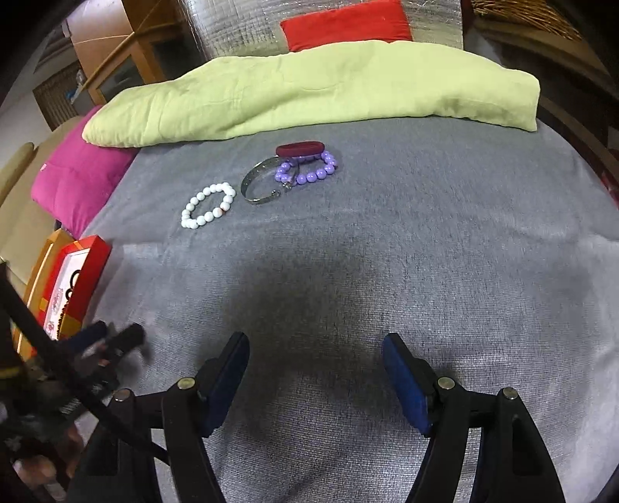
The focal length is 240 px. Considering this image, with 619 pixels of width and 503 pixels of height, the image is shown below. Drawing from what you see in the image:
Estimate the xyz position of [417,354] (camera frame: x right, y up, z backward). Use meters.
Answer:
(0.056, -0.044, -0.113)

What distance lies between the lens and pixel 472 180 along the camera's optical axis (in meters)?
0.172

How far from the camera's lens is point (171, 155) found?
0.346m

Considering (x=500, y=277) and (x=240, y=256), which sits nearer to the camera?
(x=500, y=277)

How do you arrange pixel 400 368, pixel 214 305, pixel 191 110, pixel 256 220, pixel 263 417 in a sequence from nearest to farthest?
pixel 400 368
pixel 263 417
pixel 214 305
pixel 256 220
pixel 191 110

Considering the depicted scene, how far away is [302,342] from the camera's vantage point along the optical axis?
13.1cm

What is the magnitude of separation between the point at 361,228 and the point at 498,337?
0.118 metres

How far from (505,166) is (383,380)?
0.252 metres

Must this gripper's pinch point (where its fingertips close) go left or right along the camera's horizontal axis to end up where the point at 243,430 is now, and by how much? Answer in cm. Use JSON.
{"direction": "left", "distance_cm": 4.0}

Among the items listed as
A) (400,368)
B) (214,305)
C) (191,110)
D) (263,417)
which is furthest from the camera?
(191,110)

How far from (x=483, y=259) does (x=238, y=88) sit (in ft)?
1.205

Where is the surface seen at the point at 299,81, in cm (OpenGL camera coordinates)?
(-1.9, 26.8, -25.5)

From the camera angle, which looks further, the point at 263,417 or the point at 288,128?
the point at 288,128

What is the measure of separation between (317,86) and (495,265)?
12.15 inches

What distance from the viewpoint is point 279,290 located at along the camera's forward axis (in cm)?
15.3

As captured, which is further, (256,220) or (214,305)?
(256,220)

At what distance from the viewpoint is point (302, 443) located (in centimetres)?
10.0

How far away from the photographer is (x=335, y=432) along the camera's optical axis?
0.331 feet

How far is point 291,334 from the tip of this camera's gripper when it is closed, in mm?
15

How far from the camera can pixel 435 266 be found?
5.41 inches

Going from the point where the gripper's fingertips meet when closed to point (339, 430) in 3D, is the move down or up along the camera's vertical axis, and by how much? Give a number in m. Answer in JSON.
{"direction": "down", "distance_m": 0.043}

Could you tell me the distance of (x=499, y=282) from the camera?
121 mm

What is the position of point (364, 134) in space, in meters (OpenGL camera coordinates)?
(0.060, 0.161, -0.240)

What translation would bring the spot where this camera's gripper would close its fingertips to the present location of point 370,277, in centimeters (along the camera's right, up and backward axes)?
(3.4, 3.3, -1.4)

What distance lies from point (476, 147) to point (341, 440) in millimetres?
306

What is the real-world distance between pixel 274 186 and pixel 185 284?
12.1 cm

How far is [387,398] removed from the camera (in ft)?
0.344
